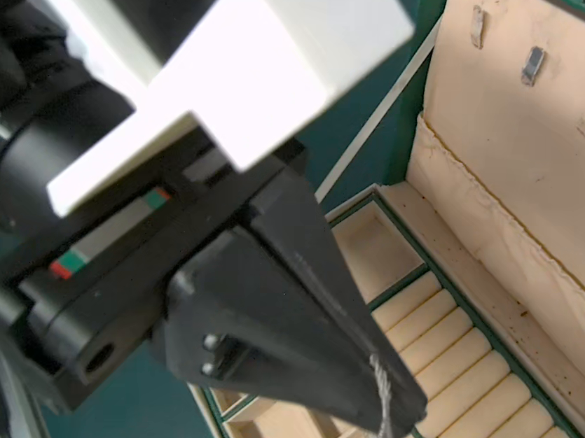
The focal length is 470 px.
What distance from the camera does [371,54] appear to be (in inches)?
3.12

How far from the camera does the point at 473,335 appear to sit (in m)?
0.28

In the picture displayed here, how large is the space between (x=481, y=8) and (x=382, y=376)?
0.612 ft

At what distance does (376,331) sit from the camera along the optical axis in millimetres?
141

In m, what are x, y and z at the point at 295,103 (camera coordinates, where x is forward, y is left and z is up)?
(0.077, -0.001, 0.017)

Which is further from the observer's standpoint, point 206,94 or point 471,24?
point 471,24

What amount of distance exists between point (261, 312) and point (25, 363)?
0.173ft

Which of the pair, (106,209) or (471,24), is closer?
(106,209)

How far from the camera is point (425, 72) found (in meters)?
0.29

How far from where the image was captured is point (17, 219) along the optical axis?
0.16m

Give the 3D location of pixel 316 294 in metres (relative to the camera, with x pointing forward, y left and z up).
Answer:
(0.136, -0.008, -0.020)

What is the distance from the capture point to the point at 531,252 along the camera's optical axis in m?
0.26

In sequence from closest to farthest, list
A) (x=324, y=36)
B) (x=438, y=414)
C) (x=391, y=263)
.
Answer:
(x=324, y=36) < (x=438, y=414) < (x=391, y=263)

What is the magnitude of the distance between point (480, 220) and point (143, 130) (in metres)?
0.24

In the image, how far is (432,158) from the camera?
31.2 cm

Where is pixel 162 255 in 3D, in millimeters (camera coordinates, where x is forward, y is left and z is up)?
(128, 31, -8)

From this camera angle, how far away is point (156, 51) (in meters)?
0.09

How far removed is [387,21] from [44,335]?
9.9cm

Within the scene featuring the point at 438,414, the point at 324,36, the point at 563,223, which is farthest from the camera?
the point at 438,414

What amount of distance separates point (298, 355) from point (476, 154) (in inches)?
7.67

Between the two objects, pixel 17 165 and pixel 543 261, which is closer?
pixel 17 165

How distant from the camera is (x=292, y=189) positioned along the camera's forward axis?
142 mm

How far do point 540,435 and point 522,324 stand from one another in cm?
6.0
